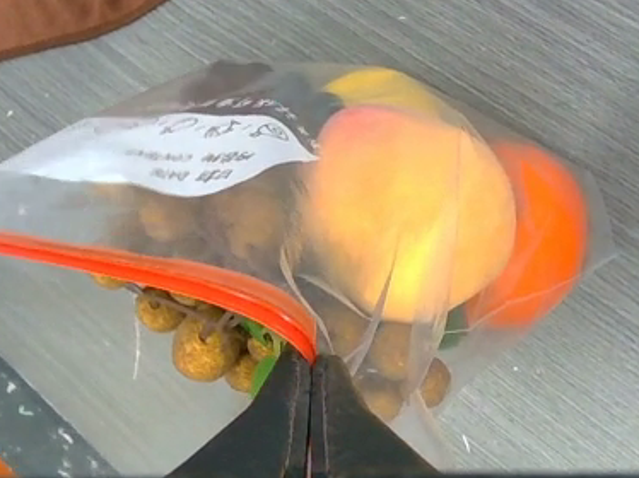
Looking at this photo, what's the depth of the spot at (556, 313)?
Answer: 349 millimetres
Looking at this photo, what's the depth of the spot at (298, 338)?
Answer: 138 millimetres
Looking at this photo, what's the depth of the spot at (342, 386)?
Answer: 117 millimetres
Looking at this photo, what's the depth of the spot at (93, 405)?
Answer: 457 millimetres
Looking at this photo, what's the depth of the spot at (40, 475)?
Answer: 474 millimetres
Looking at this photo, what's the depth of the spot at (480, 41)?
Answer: 362 millimetres
